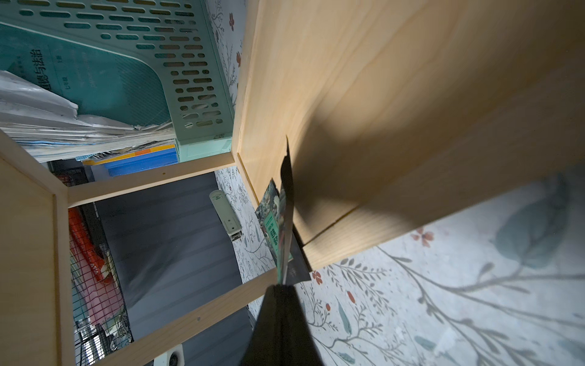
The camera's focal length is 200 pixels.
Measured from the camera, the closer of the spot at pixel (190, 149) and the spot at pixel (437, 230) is the spot at pixel (437, 230).
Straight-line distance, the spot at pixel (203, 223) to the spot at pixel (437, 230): 0.632 m.
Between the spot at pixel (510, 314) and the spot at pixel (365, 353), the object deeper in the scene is the spot at pixel (365, 353).
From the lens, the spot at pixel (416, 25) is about 0.064 m away.
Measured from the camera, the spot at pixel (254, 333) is 0.066 m away.
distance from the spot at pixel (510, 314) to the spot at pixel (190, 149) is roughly 0.336 m
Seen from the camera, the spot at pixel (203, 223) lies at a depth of 0.634 m.
